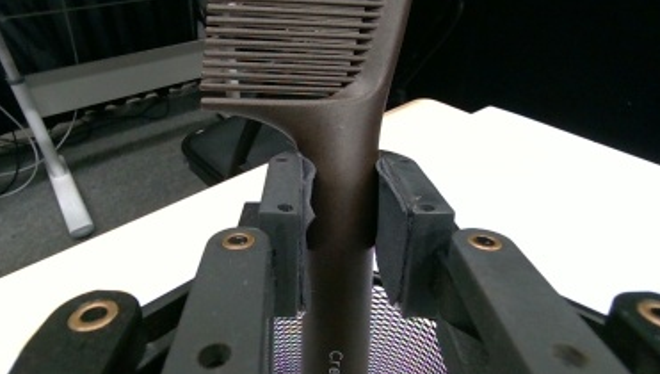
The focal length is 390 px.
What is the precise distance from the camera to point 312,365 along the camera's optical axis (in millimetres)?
117

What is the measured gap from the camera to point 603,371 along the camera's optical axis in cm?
4.9

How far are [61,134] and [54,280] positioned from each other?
160.6 cm

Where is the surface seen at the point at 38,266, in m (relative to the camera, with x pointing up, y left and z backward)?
(-0.063, 0.233, -0.297)

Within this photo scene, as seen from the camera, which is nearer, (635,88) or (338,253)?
(338,253)

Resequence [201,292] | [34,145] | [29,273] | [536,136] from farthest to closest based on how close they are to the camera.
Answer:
[34,145] → [536,136] → [29,273] → [201,292]

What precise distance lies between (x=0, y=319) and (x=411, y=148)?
37.7 centimetres

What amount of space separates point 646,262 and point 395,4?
31.9cm

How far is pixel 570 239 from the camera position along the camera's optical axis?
317 mm

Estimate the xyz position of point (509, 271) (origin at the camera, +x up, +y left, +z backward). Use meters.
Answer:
(-0.014, -0.030, -0.067)

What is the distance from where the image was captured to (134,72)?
1.419 metres

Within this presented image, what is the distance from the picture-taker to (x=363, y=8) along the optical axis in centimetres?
9.8

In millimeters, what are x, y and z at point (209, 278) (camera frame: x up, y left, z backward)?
(-15, 20, -63)

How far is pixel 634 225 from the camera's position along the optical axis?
0.335m

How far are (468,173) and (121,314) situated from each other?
36.9 centimetres

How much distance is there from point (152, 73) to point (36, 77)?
1.248 ft

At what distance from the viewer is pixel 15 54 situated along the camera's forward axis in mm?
1383

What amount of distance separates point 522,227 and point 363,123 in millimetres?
276

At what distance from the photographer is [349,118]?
0.099 m

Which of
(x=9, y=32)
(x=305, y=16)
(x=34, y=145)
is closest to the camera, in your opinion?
(x=305, y=16)

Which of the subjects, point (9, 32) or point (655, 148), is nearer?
point (655, 148)

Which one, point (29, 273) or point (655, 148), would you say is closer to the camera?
point (29, 273)

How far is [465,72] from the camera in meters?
1.291
